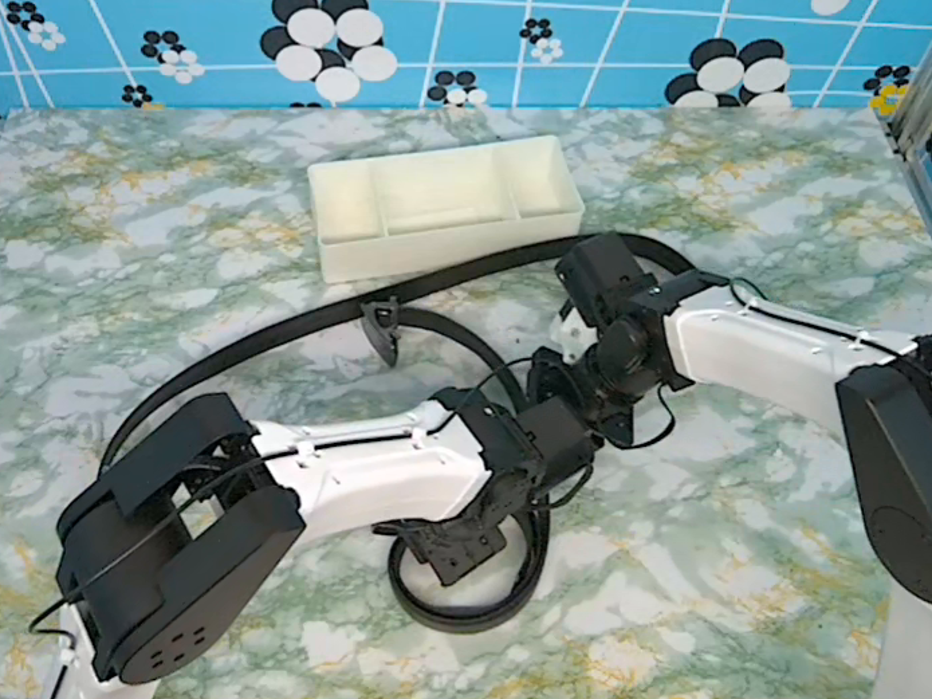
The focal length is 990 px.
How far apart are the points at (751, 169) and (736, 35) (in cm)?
16.1
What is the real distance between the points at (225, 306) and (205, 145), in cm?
24.5
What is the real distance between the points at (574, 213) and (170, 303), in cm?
44.6
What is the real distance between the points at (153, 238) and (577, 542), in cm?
56.4
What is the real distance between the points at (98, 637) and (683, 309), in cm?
43.8
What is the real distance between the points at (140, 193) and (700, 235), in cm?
65.2
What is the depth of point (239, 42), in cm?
118.5
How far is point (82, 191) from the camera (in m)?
1.164
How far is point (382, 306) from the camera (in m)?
1.013
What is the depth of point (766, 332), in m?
0.634
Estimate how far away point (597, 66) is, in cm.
121.2
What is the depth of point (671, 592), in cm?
87.1
